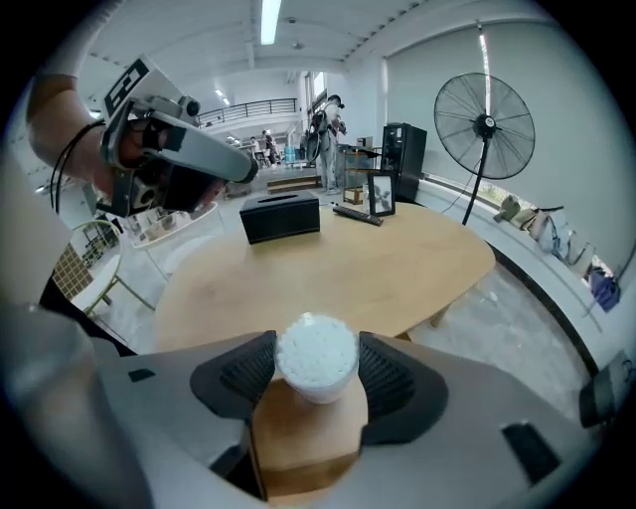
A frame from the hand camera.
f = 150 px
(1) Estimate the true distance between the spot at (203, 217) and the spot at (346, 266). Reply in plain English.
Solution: roughly 822 millimetres
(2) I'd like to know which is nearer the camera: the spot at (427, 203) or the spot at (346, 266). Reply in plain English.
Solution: The spot at (346, 266) is in front.
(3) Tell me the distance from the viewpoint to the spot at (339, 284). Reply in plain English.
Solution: Close to 270 millimetres.
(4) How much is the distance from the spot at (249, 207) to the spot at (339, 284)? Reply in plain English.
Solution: Estimated: 297 millimetres.
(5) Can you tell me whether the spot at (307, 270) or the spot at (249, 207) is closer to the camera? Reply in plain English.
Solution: The spot at (307, 270) is nearer.
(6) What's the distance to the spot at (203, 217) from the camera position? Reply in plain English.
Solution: About 683 millimetres from the camera.
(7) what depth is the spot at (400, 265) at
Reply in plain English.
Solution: It's roughly 299 millimetres from the lens.
